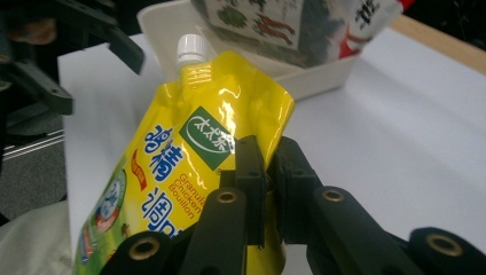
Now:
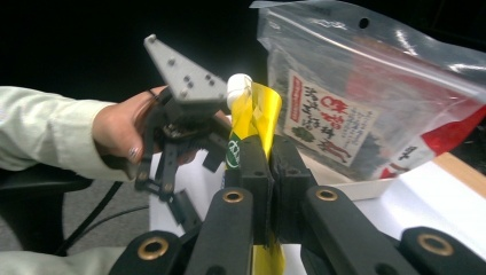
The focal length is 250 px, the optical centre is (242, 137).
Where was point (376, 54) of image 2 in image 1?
out of view
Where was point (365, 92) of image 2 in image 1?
out of view
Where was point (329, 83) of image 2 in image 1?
out of view
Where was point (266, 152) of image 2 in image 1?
moved
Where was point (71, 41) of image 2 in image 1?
out of view
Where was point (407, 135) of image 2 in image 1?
out of view
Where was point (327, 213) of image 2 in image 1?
on the gripper
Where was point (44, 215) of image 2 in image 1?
out of view
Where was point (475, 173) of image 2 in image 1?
[451, 41]
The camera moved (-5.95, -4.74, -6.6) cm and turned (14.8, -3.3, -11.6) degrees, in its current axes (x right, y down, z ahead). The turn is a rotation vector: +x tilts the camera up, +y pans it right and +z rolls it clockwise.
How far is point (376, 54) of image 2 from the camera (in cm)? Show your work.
Same point in image 1: out of view, so can't triangulate
Estimated depth ≈ 19.7 cm
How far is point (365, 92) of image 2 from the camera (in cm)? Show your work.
Same point in image 1: out of view, so can't triangulate
Estimated depth ≈ 22.9 cm
